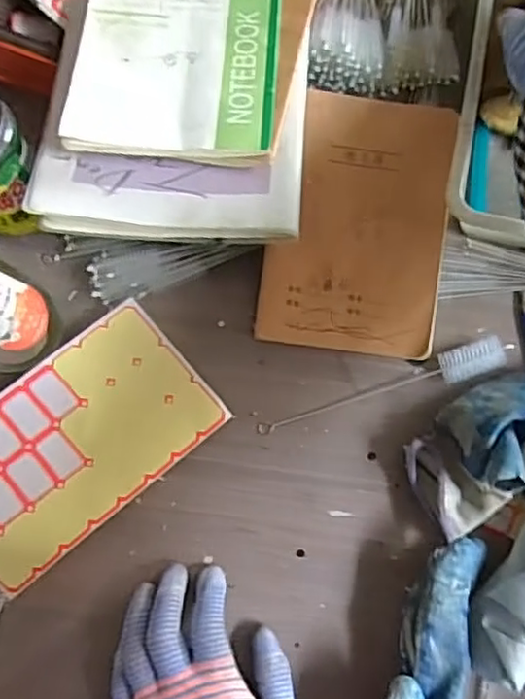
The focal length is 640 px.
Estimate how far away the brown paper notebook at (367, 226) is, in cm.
50.6
